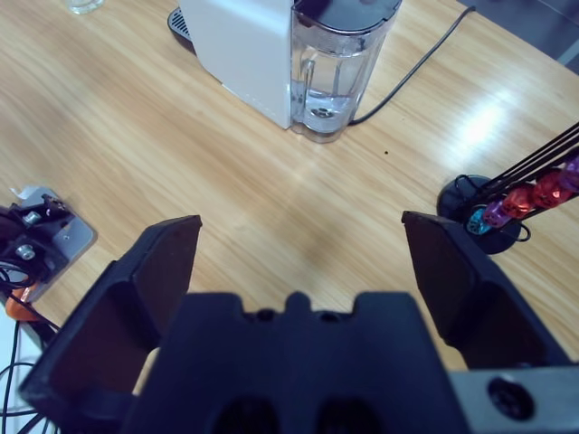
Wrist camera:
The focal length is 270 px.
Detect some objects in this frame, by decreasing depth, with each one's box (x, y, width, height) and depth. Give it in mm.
- black capsule holder stand: [437, 122, 142, 132]; 354 mm
- purple coffee capsule: [482, 201, 29, 27]; 288 mm
- white coffee machine: [180, 0, 222, 143]; 274 mm
- red coffee capsule: [501, 184, 33, 35]; 257 mm
- red coffee capsule: [533, 169, 40, 40]; 229 mm

